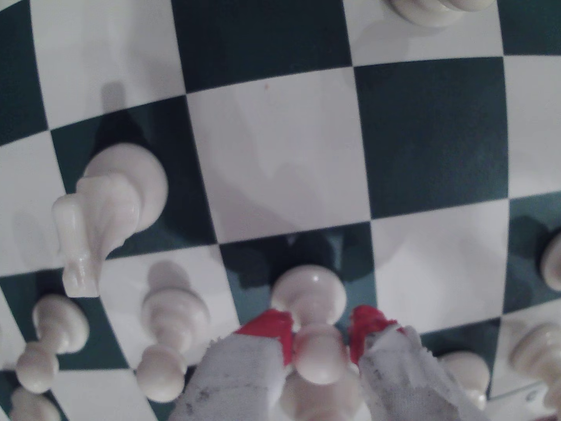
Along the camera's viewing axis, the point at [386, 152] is 10.8 centimeters out.
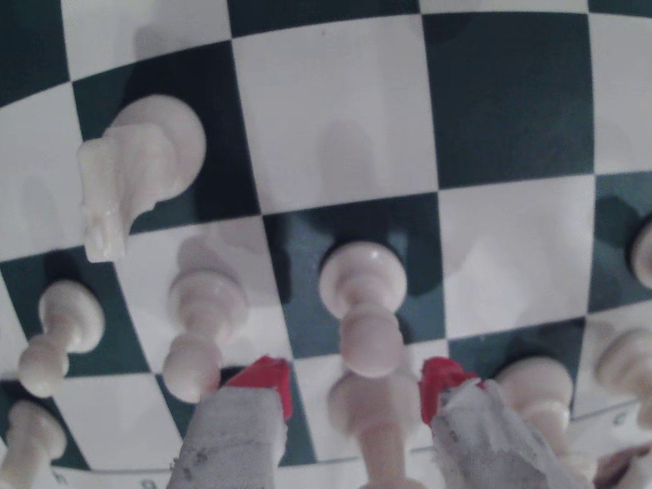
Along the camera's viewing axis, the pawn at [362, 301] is 11.2 centimeters out.
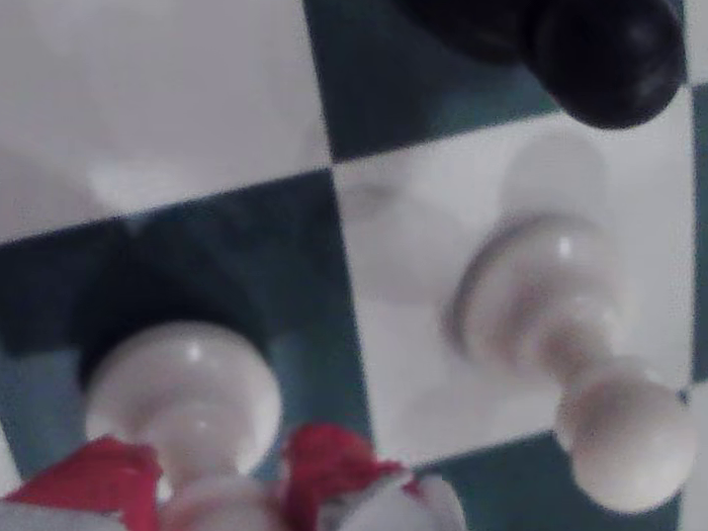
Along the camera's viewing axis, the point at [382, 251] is 12.0 centimeters out.
